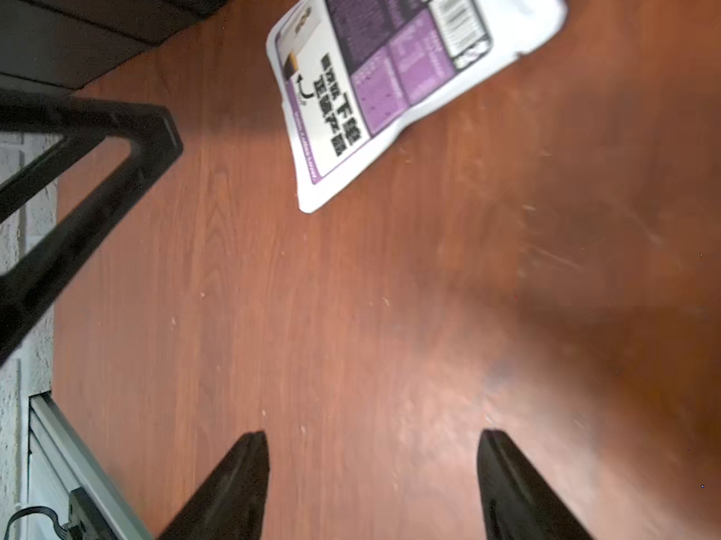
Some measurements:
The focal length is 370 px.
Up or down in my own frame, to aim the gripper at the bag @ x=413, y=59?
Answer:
up
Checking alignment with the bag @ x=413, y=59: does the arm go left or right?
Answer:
right
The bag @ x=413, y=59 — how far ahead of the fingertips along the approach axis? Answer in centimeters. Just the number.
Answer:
9.0
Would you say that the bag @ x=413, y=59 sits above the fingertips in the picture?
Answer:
yes
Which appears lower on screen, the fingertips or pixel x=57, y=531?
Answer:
pixel x=57, y=531
